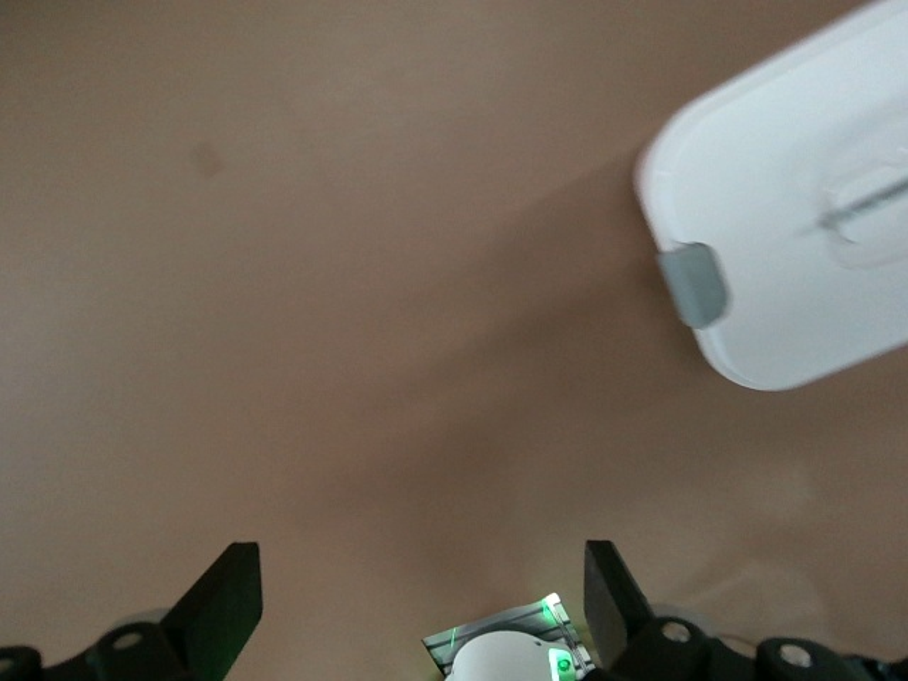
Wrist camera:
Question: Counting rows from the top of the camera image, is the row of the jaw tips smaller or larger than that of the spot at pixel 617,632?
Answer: Smaller

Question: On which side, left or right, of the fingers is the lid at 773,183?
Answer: Right

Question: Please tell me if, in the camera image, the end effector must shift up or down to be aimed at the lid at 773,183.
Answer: Up

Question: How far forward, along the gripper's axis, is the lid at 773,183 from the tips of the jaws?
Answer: Around 234 millimetres

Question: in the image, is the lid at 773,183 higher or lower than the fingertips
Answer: Higher

